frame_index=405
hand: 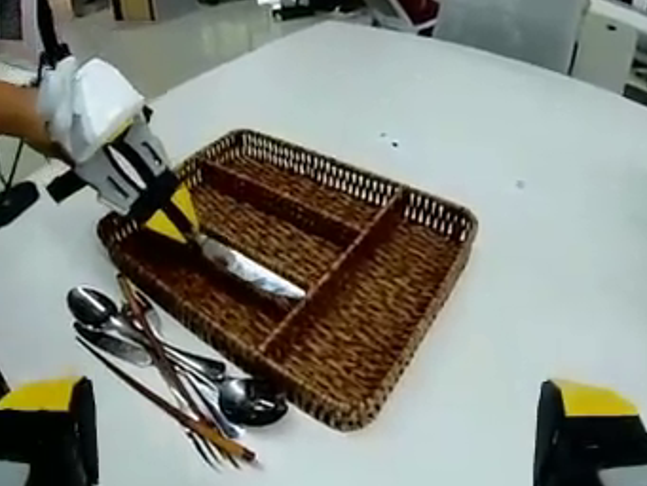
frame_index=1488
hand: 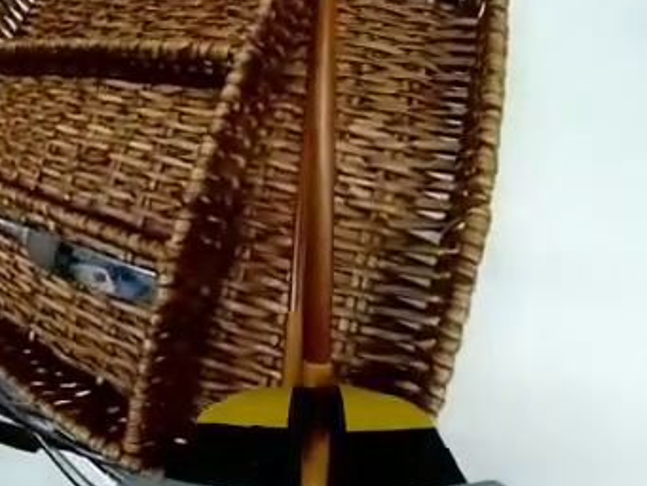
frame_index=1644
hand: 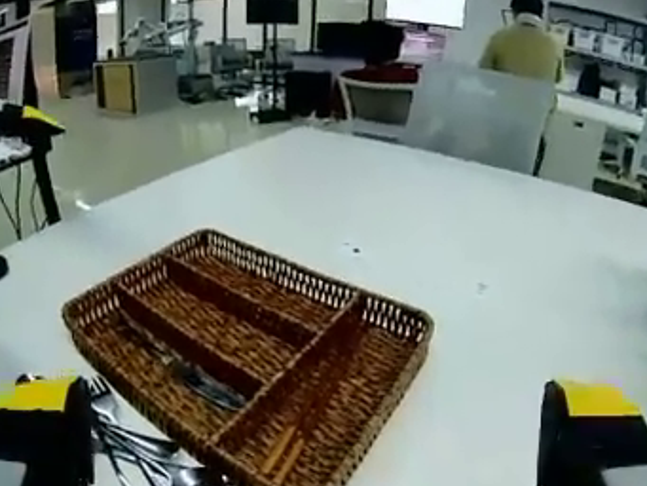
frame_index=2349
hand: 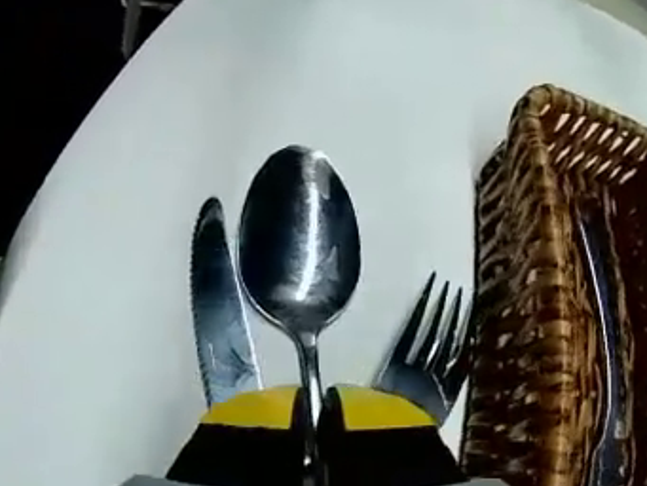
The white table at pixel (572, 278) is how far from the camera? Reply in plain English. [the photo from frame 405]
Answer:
Seen from the camera, the white table at pixel (572, 278) lies at a depth of 39.9 cm.
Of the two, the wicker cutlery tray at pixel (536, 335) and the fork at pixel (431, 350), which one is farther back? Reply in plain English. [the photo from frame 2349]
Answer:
Checking the wicker cutlery tray at pixel (536, 335) against the fork at pixel (431, 350), the farther from the camera turns out to be the fork.
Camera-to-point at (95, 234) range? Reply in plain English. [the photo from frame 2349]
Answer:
The distance from the camera to the point at (95, 234) is 14.6 cm.
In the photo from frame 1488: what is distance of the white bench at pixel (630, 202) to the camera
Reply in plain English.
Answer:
The white bench at pixel (630, 202) is at a depth of 16.3 cm.
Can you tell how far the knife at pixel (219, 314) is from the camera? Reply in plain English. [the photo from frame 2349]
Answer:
The knife at pixel (219, 314) is at a depth of 13.8 cm.
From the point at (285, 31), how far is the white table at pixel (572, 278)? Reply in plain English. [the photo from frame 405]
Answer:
The point at (285, 31) and the white table at pixel (572, 278) sit about 389.2 cm from each other.
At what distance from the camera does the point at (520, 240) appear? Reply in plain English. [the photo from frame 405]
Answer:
Measured from the camera, the point at (520, 240) is 44.5 cm away.
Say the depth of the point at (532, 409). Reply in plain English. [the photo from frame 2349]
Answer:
The point at (532, 409) appears at a camera distance of 9.2 cm.
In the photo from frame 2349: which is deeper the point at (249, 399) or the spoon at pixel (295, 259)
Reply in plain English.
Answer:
Of the two, the point at (249, 399) and the spoon at pixel (295, 259), the farther is the spoon at pixel (295, 259).
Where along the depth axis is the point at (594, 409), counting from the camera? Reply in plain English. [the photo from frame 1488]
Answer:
The z-distance from the camera to the point at (594, 409) is 14.9 cm.
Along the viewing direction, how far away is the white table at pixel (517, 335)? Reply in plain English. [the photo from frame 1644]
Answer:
In camera coordinates, the white table at pixel (517, 335) has a depth of 47.9 cm.
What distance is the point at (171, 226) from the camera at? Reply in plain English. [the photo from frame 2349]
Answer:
The range from the camera to the point at (171, 226) is 15.3 cm.
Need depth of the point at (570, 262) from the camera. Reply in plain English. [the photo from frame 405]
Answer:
Along the camera's viewing axis, the point at (570, 262) is 41.5 cm out.
